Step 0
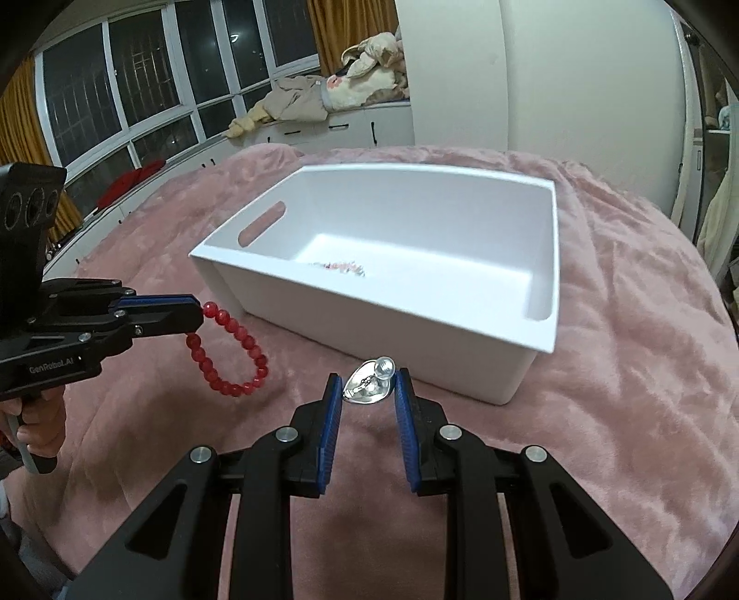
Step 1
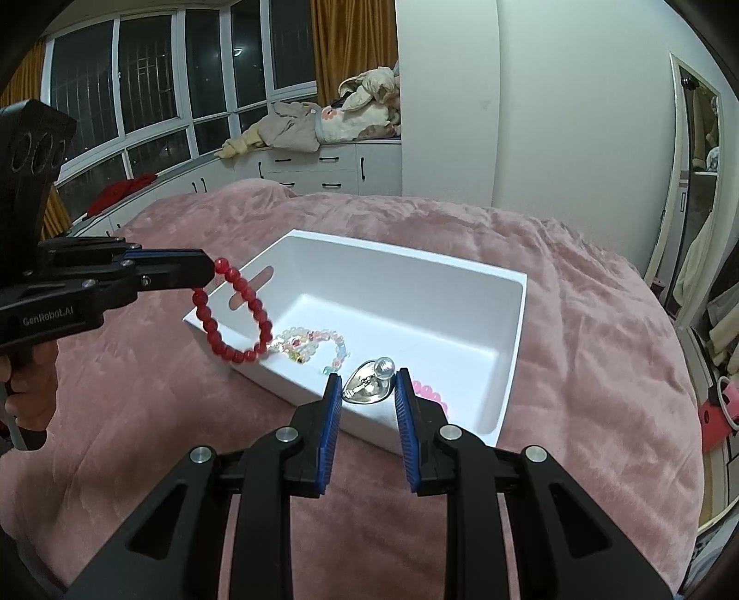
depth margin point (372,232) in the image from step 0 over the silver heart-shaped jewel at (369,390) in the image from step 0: 21.4 centimeters.
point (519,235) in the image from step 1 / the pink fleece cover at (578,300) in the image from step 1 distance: 18.8 centimeters.
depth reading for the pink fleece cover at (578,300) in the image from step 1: 32.3 centimeters.
